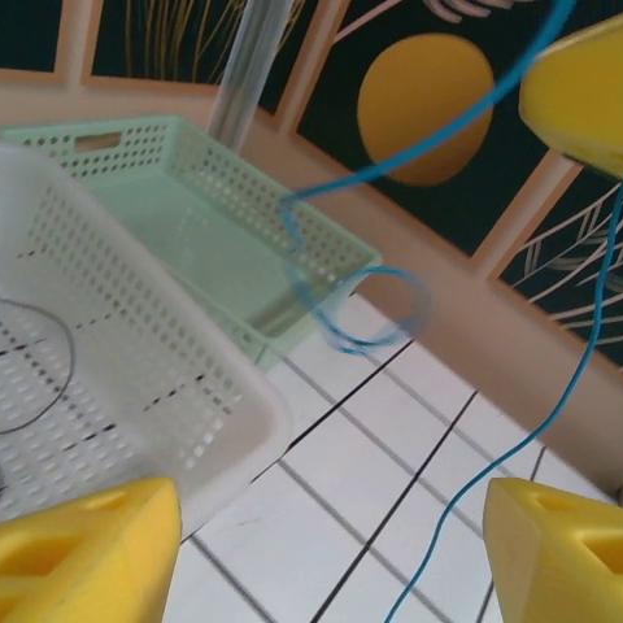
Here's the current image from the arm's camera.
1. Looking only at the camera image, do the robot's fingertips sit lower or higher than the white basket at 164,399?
lower
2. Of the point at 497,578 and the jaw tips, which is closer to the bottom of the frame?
the point at 497,578
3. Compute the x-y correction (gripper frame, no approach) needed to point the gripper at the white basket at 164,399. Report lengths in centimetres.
left 12 centimeters, down 15 centimeters
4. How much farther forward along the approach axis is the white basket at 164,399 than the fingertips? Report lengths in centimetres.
~24 centimeters
